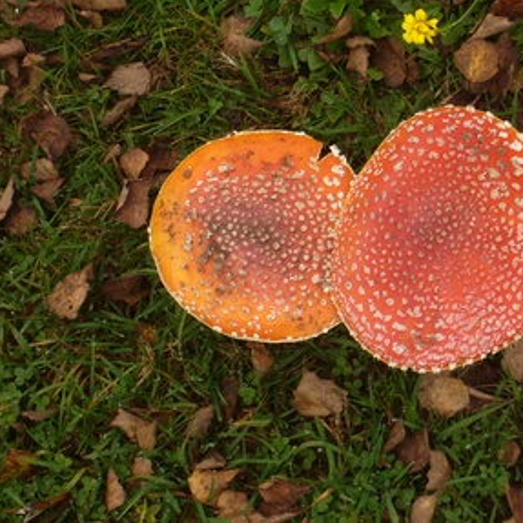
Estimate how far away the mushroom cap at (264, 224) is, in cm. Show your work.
Endpoints: (252, 130), (252, 341)
True size ≈ 12.7 cm
Size in pixels = 341 - 130 = 211 px
Focal length ≈ 2430 px
Distance from the camera = focal length * true size / size in pixels = 2430 * 12.7 / 211 = 146.3 cm
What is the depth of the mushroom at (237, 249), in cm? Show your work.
Endpoints: (259, 130), (259, 343)
True size ≈ 12.7 cm
Size in pixels = 343 - 130 = 213 px
Distance from the camera = focal length * true size / size in pixels = 2430 * 12.7 / 213 = 144.9 cm
